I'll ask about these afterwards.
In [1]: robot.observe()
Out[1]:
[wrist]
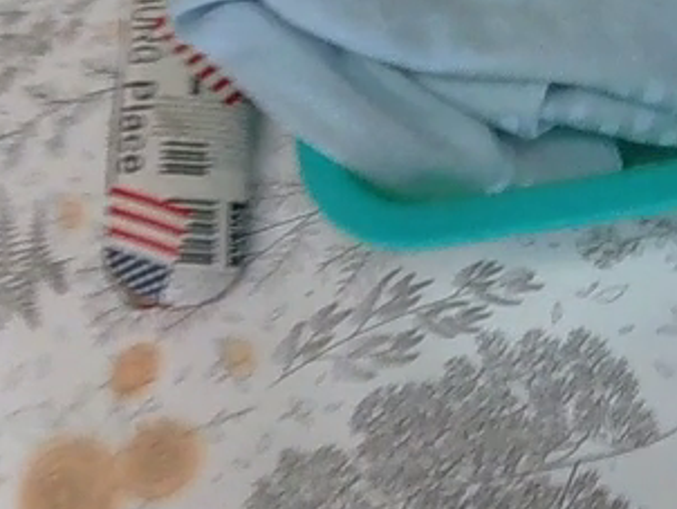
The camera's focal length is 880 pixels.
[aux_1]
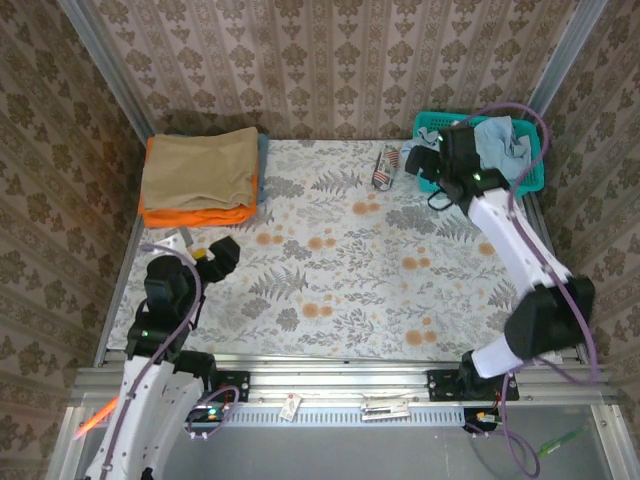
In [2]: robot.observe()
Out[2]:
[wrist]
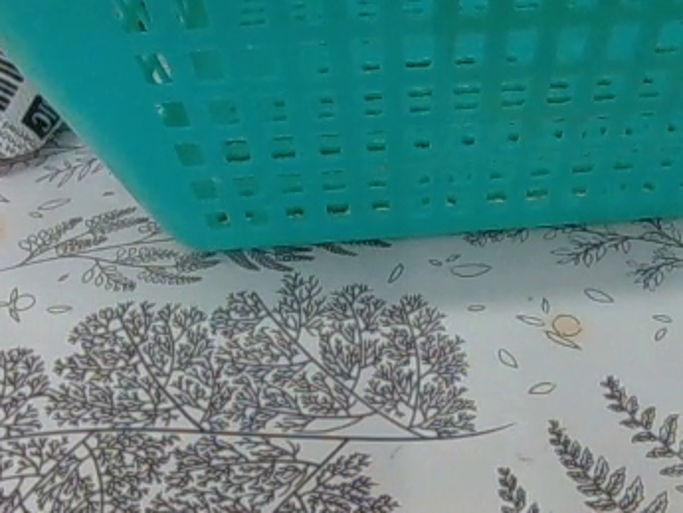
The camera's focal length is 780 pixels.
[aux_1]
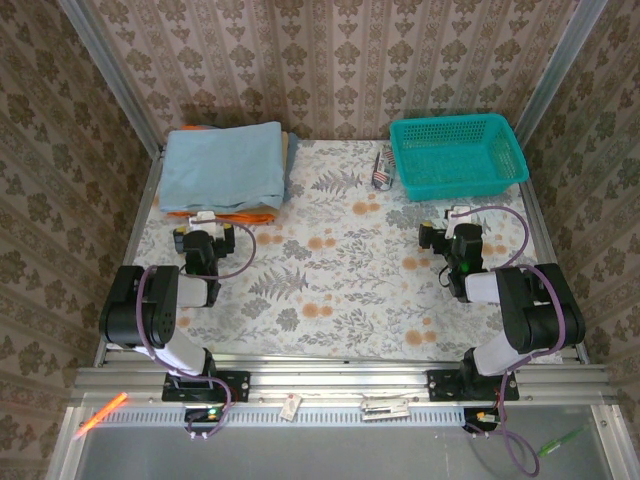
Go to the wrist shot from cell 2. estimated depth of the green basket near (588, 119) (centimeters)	17.6
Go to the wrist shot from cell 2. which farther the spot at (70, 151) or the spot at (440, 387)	spot at (70, 151)
